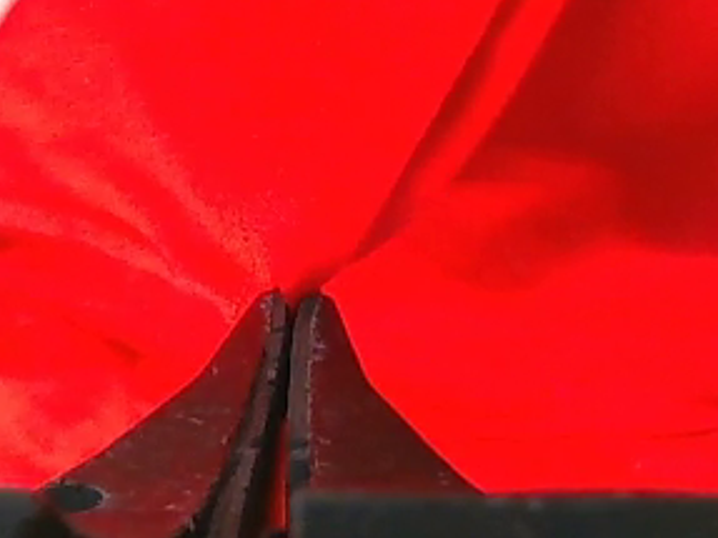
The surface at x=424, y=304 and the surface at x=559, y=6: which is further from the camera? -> The surface at x=424, y=304.
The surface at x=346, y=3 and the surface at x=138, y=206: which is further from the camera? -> The surface at x=138, y=206.
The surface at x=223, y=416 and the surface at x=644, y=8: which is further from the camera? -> The surface at x=644, y=8.
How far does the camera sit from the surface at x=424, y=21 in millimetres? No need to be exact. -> 159 mm.
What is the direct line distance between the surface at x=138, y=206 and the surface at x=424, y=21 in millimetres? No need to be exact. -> 71 mm.
